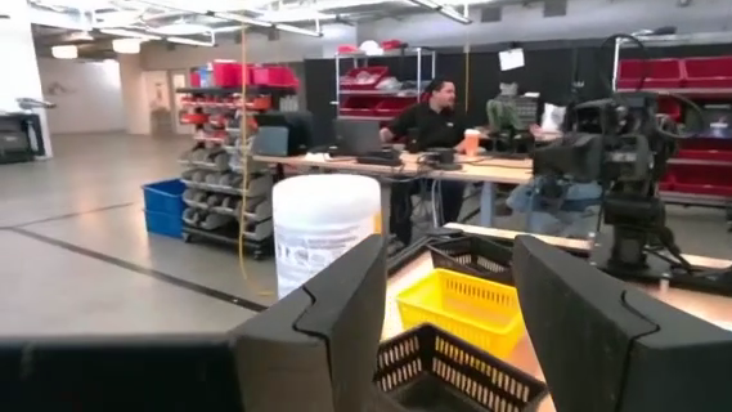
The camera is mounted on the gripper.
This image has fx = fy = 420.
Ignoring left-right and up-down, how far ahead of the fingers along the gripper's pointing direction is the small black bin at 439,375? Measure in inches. 9.5in
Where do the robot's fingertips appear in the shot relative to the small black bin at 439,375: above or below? above
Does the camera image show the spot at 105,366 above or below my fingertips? below
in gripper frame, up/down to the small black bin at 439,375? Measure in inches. down 11.0in
